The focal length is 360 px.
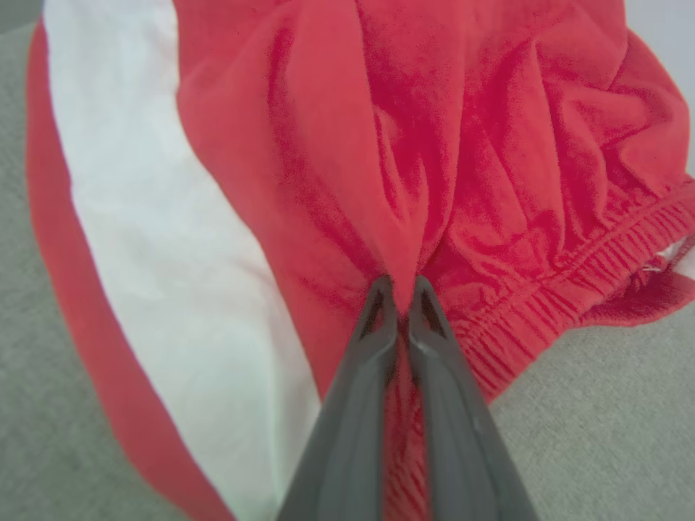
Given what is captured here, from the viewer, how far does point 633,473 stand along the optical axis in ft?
0.367

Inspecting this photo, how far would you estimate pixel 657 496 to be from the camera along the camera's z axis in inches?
4.40

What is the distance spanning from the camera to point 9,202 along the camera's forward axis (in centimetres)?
9.8

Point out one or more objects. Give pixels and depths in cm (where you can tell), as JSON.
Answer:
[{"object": "garment", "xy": [474, 145], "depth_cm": 12.7}, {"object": "gathered elastic waistband", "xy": [575, 275]}]

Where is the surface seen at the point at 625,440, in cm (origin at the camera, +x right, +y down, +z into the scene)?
(10.5, 6.8, 11.5)

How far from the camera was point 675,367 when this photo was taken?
5.19 inches

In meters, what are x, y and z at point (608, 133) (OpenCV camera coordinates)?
(0.111, -0.055, 0.137)

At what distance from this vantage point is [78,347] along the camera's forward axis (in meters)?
0.090

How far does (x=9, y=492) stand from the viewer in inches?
3.16

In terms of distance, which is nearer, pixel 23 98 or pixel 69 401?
pixel 69 401

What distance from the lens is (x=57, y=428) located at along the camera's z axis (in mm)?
85

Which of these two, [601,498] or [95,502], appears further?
[601,498]

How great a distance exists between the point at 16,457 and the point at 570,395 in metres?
0.162

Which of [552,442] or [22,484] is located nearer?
[22,484]

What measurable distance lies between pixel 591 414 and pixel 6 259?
0.613ft

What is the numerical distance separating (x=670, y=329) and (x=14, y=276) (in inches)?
9.28

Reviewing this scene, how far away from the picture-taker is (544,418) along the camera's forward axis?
11.0 cm

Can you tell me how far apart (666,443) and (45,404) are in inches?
8.18
